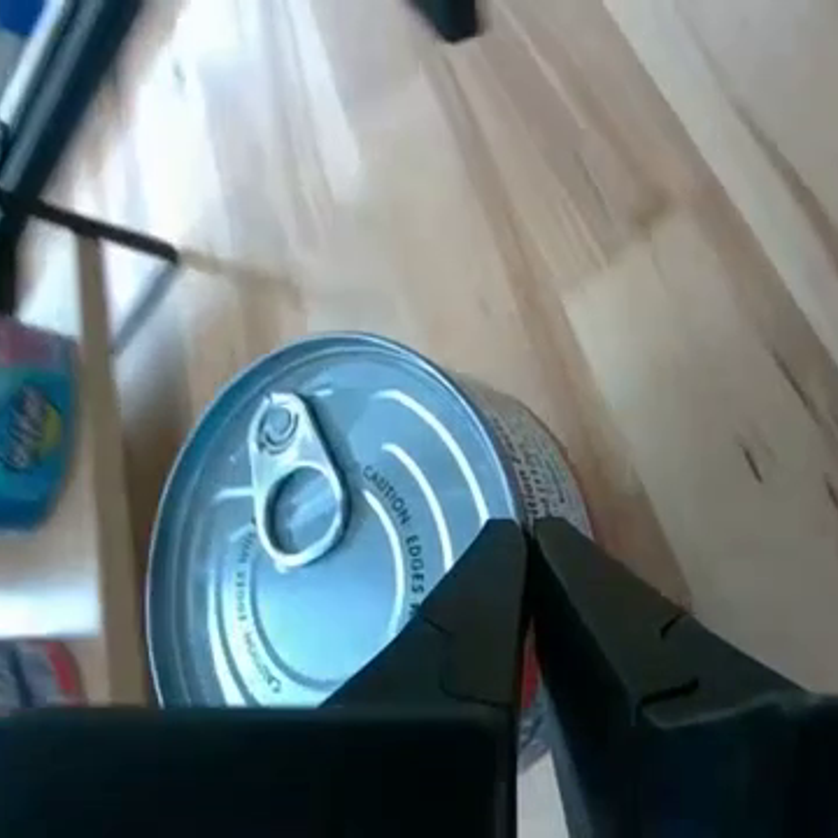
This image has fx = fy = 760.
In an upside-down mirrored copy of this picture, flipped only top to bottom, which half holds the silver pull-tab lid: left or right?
Left.

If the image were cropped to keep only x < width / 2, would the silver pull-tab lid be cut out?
No.

